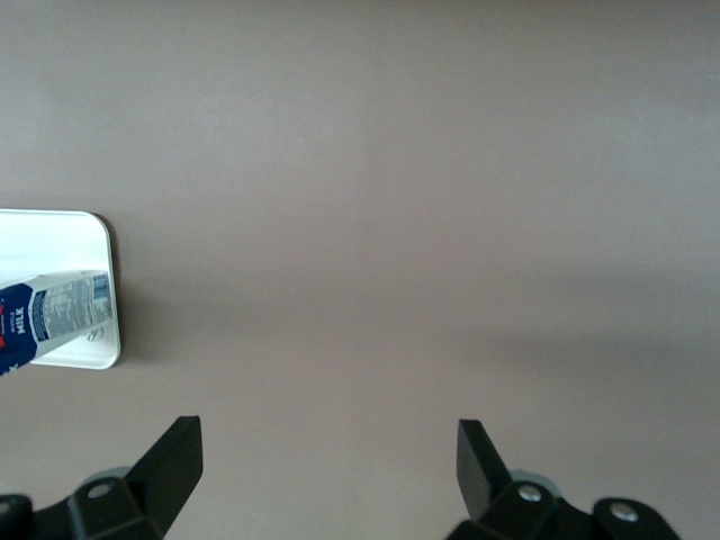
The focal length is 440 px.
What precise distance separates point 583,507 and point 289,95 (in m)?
0.632

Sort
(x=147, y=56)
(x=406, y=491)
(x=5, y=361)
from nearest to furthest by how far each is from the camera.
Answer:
(x=5, y=361)
(x=147, y=56)
(x=406, y=491)

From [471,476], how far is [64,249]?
64.1 centimetres

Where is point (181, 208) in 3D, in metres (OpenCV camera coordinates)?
(-0.231, -0.080, 0.552)

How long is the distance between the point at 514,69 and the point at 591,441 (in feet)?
1.479

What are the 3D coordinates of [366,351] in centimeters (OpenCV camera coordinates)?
(0.4, 10.2, 55.5)

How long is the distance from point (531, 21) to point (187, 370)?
598mm

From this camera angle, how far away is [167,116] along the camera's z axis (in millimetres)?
531

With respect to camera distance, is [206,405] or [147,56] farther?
[206,405]

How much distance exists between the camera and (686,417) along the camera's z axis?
513 millimetres

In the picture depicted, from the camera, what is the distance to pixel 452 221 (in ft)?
1.662

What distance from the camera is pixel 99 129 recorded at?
547 millimetres

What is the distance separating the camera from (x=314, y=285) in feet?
1.795

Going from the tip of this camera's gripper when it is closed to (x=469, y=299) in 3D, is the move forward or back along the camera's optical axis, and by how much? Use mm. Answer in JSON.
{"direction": "forward", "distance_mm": 358}

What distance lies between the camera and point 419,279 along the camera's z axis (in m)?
0.526

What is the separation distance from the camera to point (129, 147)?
54.6 cm

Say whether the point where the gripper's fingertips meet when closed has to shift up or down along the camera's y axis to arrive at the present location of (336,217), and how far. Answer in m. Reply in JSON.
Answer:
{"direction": "up", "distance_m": 0.125}

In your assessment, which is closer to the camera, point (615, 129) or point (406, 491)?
point (615, 129)

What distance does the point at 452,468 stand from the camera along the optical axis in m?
0.571

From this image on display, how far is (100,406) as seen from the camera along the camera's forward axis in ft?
2.078

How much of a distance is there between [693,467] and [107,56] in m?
0.871

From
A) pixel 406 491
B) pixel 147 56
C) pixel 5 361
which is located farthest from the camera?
pixel 406 491

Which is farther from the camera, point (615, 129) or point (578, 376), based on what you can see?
point (578, 376)

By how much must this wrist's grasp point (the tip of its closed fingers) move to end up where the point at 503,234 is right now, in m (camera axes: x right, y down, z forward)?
(0.173, -0.103, 0.337)

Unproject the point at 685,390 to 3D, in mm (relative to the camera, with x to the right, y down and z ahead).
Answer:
(379, 140, 506)

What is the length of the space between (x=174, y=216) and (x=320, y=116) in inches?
8.91

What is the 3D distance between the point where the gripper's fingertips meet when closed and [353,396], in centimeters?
42.0
